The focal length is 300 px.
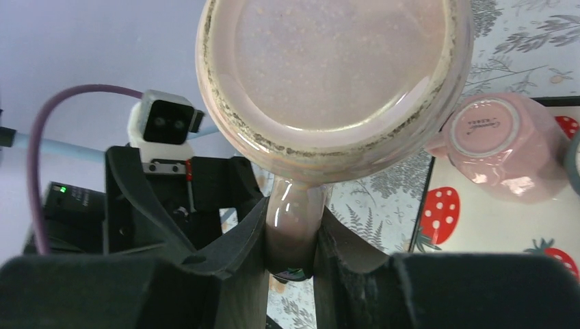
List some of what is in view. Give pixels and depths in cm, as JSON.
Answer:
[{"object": "upside-down pink mug", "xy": [502, 147], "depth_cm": 21.0}]

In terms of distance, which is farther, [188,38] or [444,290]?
[188,38]

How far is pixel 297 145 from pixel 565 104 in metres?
0.319

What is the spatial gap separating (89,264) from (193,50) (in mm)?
789

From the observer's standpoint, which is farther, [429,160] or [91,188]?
[91,188]

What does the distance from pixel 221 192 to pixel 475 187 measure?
0.268 meters

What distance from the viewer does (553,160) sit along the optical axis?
21.8cm

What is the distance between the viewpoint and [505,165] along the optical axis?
21.3 cm

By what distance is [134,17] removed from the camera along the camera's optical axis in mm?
641

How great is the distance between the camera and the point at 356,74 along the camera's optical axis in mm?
80

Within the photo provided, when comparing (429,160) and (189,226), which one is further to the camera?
(429,160)

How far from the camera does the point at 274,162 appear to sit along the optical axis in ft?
0.275

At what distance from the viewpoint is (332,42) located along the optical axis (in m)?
0.080

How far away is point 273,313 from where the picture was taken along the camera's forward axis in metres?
0.526

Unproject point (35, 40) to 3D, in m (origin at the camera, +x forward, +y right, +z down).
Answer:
(0.549, -0.482, -0.238)

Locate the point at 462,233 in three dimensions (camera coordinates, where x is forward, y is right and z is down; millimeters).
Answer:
(320, 184, 71)

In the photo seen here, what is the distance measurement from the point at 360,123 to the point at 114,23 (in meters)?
0.732

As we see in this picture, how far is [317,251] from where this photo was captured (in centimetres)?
11.3
